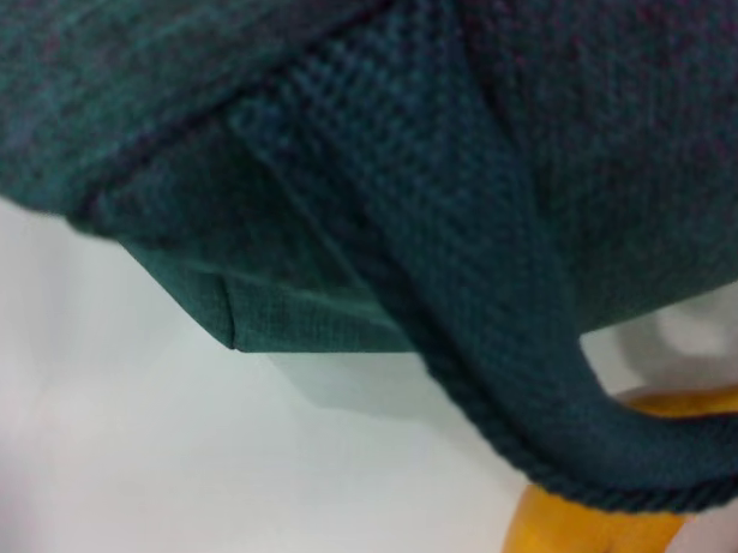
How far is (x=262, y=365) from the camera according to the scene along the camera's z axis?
249mm

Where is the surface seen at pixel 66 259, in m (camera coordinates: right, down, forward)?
(-0.108, -0.006, 0.263)

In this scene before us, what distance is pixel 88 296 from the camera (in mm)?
261

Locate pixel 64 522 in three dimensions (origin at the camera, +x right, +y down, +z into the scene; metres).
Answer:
(-0.103, 0.084, 0.250)

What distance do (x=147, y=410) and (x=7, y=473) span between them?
0.173 ft

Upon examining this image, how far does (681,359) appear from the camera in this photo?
23.3cm

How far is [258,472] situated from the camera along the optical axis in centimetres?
24.6

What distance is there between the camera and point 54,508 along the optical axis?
0.251 metres

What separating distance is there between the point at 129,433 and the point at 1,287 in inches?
2.84

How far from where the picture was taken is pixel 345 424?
0.802 ft

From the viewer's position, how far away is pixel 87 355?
25.8 cm

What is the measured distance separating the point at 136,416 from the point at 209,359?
3.2 cm

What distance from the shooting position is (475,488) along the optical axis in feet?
0.781

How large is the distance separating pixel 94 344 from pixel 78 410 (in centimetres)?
2.3

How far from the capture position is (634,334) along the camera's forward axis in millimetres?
234

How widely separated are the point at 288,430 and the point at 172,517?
49 mm

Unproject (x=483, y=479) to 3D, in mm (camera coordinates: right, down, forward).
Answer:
(37, 66, 238)

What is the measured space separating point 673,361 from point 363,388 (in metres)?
0.101
